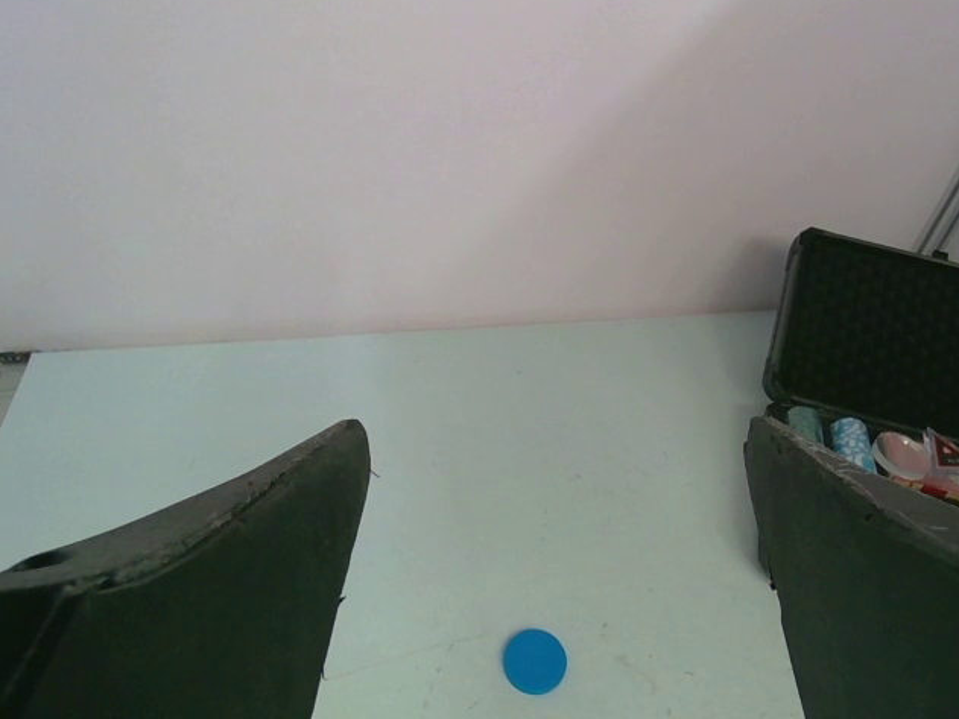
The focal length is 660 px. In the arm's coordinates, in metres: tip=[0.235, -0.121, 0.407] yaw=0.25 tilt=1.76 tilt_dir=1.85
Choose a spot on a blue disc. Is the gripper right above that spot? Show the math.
Blue disc: pixel (534, 661)
Going straight down, the gripper lands: below the image
Offset right in the image: about 0.043 m
Offset up in the image: about 0.139 m
Image right, in the arm's axes = (cos(yaw), sin(yaw)) = (cos(0.25), sin(0.25)) = (0.969, 0.247)
Image up, in the arm's axes = (-sin(yaw), cos(yaw)) = (-0.247, 0.969)
Move = offset right * image right + offset up * image up = 0.043 * (0.969, 0.247) + 0.139 * (-0.247, 0.969) = (0.007, 0.145) m
New position = tip + move = (0.235, -0.121) + (0.007, 0.145) = (0.242, 0.024) m
Length of the move = sqrt(0.007^2 + 0.145^2) = 0.145 m
Lined up (within 0.02 m)? 0.145 >= 0.02, so no
